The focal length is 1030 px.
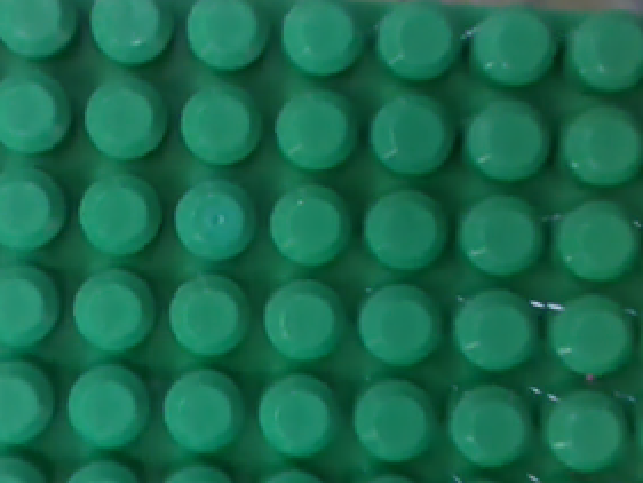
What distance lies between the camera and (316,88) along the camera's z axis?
0.35m

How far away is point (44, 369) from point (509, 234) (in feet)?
0.53

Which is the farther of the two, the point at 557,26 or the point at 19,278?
the point at 557,26

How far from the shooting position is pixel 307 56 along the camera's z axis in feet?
1.12

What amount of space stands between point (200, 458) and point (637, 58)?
7.71 inches

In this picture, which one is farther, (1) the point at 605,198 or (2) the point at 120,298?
(1) the point at 605,198

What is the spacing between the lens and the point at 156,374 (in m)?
0.34

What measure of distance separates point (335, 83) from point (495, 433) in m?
0.13

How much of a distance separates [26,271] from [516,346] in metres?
0.16

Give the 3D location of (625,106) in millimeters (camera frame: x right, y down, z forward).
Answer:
(101, -45, 366)

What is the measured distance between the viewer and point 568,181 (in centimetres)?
36.3

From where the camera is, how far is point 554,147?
0.36 metres

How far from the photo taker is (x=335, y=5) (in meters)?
0.34

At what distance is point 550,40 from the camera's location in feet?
1.16

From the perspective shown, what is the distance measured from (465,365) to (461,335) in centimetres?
1.2

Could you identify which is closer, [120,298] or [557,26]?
[120,298]

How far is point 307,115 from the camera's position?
343mm

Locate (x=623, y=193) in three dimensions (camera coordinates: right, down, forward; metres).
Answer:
(0.101, -0.016, 0.365)

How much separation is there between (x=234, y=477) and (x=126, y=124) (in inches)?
4.85

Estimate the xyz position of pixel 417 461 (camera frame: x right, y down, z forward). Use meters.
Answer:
(0.032, 0.074, 0.356)

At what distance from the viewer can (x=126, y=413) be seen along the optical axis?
13.11 inches
